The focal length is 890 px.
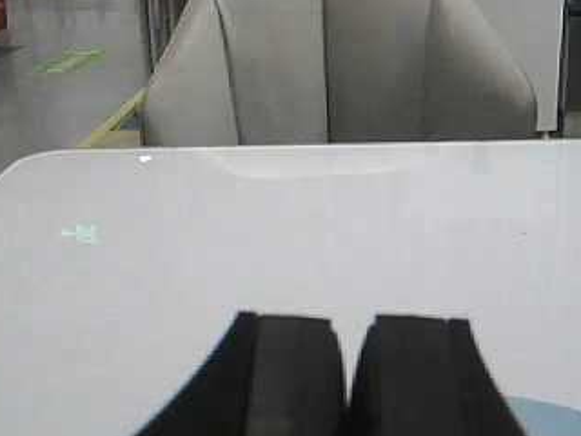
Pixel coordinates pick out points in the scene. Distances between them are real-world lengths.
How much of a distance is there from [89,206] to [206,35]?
429mm

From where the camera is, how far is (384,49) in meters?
1.17

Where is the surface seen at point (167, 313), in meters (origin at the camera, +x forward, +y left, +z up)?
(0.591, 0.079, -0.062)

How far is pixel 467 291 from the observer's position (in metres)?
0.59

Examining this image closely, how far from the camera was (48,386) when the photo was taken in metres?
0.52

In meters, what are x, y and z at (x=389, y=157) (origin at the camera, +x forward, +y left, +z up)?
(0.867, -0.097, 0.060)

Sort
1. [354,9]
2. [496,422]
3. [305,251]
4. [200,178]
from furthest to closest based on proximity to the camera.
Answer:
[354,9] > [200,178] > [305,251] > [496,422]

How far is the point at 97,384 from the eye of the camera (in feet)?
1.69

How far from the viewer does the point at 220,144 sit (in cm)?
115.4

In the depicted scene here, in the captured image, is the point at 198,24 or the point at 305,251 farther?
the point at 198,24

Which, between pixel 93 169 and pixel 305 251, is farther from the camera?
pixel 93 169

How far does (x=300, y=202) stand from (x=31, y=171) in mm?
282

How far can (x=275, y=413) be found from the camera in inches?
3.73

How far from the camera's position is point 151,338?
21.99 inches

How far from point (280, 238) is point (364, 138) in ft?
1.74

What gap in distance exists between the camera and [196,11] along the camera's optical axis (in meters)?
1.16

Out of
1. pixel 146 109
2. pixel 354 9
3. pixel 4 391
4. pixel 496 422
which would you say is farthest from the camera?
pixel 354 9

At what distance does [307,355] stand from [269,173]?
74.0 cm

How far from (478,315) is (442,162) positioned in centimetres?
31.0

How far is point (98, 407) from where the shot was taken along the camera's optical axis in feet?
1.61

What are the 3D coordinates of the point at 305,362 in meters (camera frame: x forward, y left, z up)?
(0.106, -0.002, -0.017)

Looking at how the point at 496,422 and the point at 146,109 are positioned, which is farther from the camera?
the point at 146,109

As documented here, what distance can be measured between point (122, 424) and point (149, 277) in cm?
18.0
